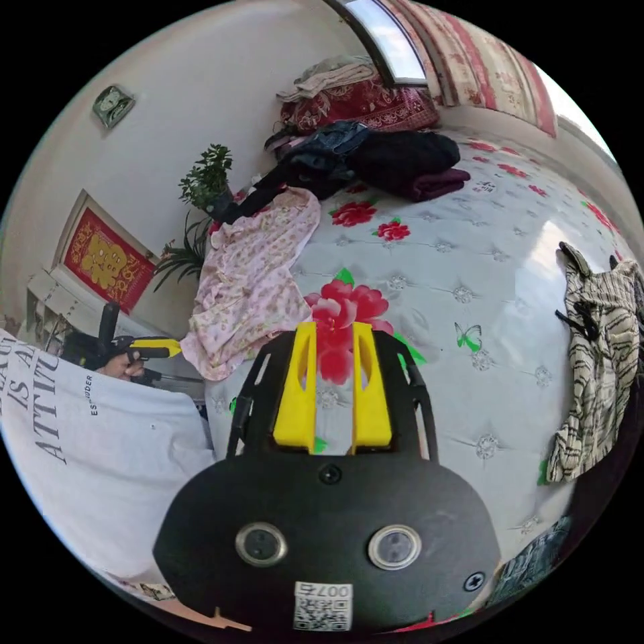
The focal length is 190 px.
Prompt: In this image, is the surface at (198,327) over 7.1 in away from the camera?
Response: yep

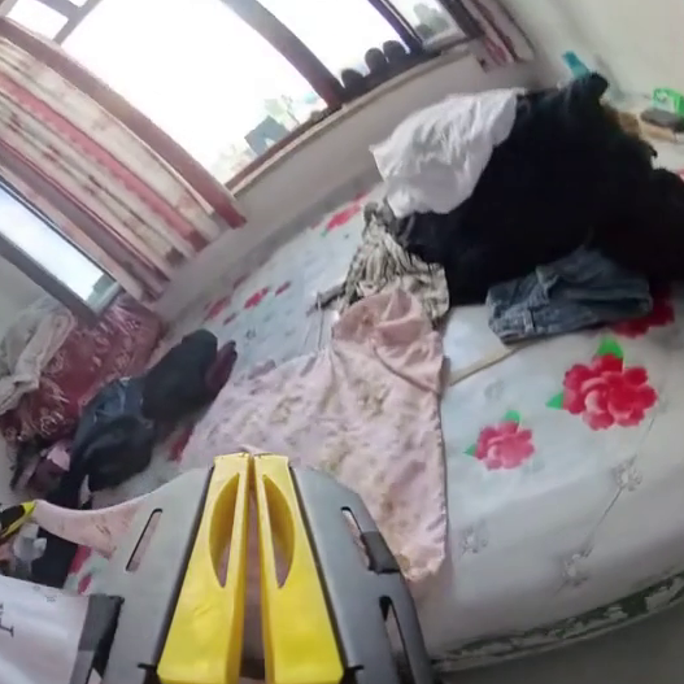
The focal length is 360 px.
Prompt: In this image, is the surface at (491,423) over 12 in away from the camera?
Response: yep

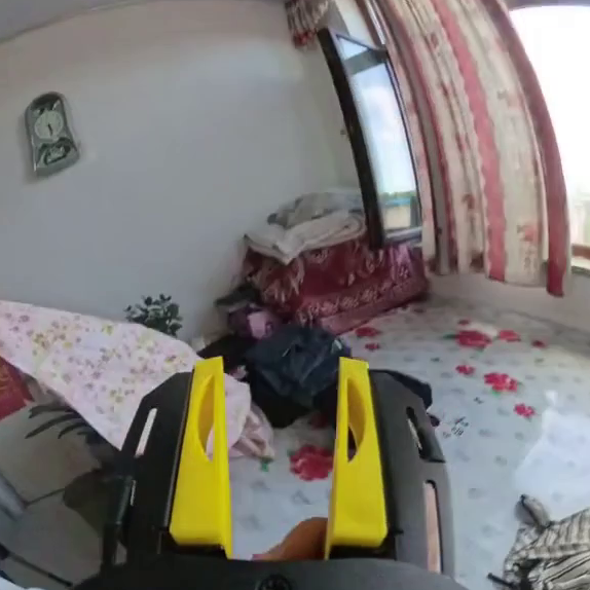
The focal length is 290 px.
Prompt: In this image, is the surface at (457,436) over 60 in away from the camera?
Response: nope

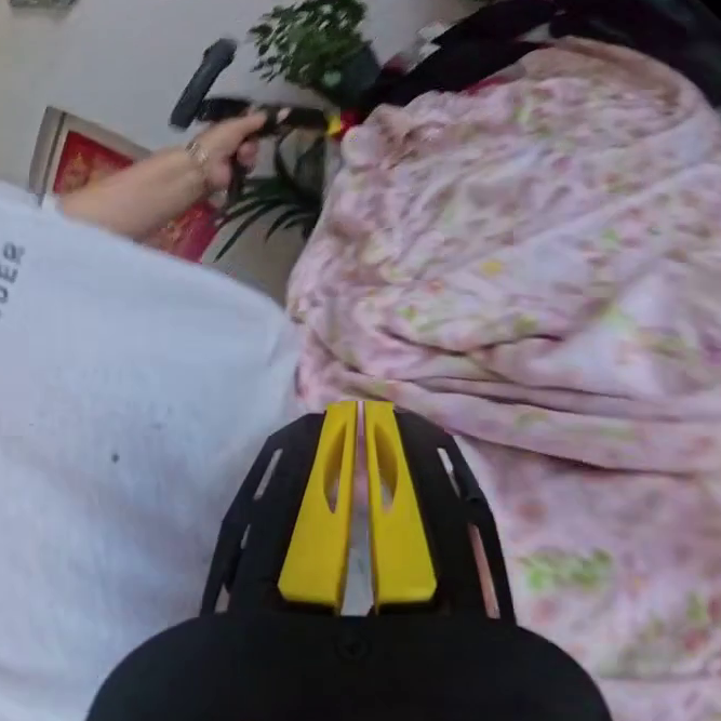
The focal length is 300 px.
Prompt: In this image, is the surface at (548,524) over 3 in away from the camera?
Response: yep

